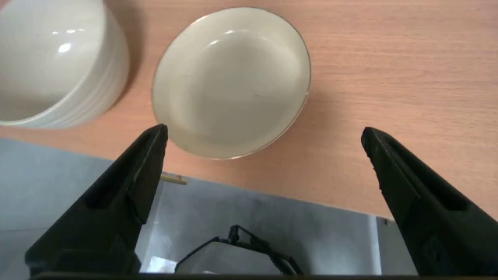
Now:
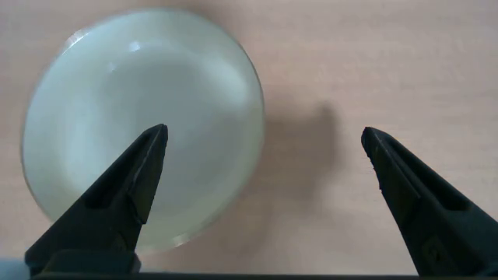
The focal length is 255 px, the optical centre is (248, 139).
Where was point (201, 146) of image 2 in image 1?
[263, 105]
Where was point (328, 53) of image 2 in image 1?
[369, 44]
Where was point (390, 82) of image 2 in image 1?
[418, 70]
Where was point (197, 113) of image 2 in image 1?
[262, 81]
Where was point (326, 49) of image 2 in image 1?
[368, 41]
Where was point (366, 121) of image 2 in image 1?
[392, 98]
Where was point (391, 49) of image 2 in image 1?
[423, 44]
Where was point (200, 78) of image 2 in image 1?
[268, 57]
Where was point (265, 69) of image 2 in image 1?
[317, 54]
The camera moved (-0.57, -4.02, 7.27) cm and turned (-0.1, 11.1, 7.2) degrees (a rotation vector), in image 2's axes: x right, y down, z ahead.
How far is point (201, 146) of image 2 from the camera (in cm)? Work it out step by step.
In image 1: (263, 105)
Lens distortion: small
With the camera's turn undone = (263, 105) rotated by (0.1, -11.1, -7.2) degrees = (209, 106)
Disparity in y = 106 − 146 = -40 px
Pixels from centre = 106 − 139 = -33 px
Depth = (focal length × move down − pixels from centre × move ahead) / disparity = (255 × (-4.02) − (-33) × 7.27) / (-40) = (-1025.1 − (-239.91)) / (-40) = -785.19 / (-40) = 19.6 cm
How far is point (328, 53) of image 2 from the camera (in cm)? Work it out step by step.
In image 1: (369, 44)
Lens distortion: small
With the camera's turn undone = (369, 44) rotated by (0.1, -11.1, -7.2) degrees = (301, 39)
Disparity in x = 301 − 328 = -27 px
Pixels from centre = 301 − 248 = 53 px
Depth = (focal length × move right − pixels from centre × move ahead) / disparity = (255 × (-0.57) − 53 × 7.27) / (-27) = (-145.35 − 385.31) / (-27) = -530.66 / (-27) = 19.7 cm
